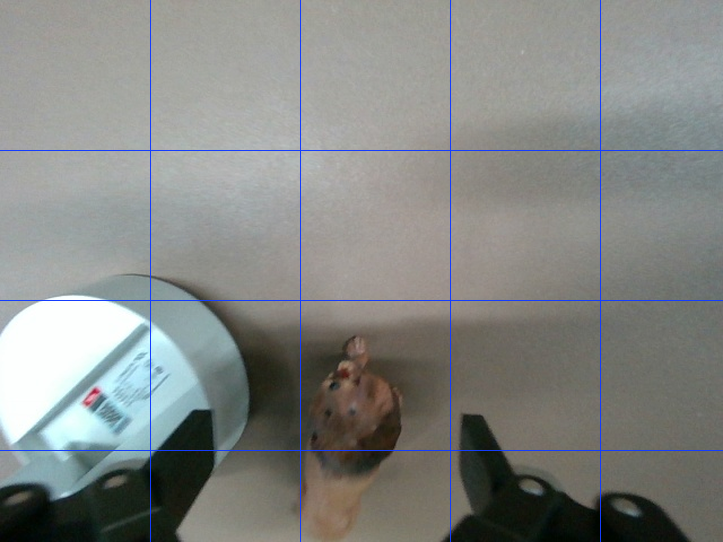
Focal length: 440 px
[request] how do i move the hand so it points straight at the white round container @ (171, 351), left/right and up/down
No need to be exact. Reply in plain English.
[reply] Shift 74 millimetres to the left and 27 millimetres up.
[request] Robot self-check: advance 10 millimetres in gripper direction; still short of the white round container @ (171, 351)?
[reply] yes
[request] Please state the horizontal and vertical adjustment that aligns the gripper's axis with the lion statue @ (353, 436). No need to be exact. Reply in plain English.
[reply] Move the gripper 7 millimetres to the right and 12 millimetres up.
